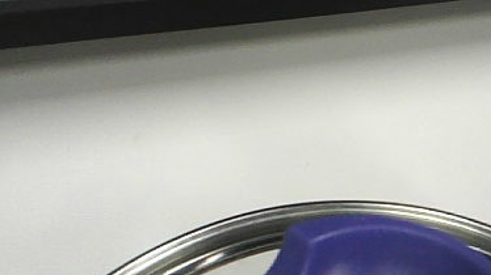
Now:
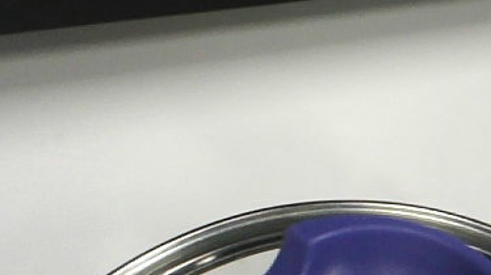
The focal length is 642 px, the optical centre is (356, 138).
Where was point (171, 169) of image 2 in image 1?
[236, 172]
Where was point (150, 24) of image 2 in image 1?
[222, 31]
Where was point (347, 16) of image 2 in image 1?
[410, 26]
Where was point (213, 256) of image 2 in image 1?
moved
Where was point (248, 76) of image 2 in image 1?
[313, 83]
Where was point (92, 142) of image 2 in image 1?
[164, 143]
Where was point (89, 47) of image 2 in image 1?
[165, 53]
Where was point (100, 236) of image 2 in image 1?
[167, 234]
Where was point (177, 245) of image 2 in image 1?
moved
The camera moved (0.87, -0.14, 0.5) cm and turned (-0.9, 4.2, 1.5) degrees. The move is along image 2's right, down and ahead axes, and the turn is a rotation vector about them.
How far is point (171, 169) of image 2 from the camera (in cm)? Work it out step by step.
In image 1: (236, 172)
Lens distortion: small
Corrected for the turn = (236, 172) rotated by (0.9, -4.2, -1.5) degrees = (187, 166)
Parallax in x = 187 - 171 = 16 px
Pixels from centre = 187 - 356 = -169 px
Depth = (focal length * move right - pixels from centre * move ahead) / parallax = (642 * 0.87 - (-169) * 0.5) / 16 = (558.54 - (-84.5)) / 16 = 643.04 / 16 = 40.2 cm
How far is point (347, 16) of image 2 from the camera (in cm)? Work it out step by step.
In image 1: (410, 26)
Lens distortion: small
Corrected for the turn = (410, 26) rotated by (0.9, -4.2, -1.5) degrees = (360, 15)
Parallax in x = 360 - 347 = 13 px
Pixels from centre = 360 - 356 = 4 px
Depth = (focal length * move right - pixels from centre * move ahead) / parallax = (642 * 0.87 - 4 * 0.5) / 13 = (558.54 - 2) / 13 = 556.54 / 13 = 42.8 cm
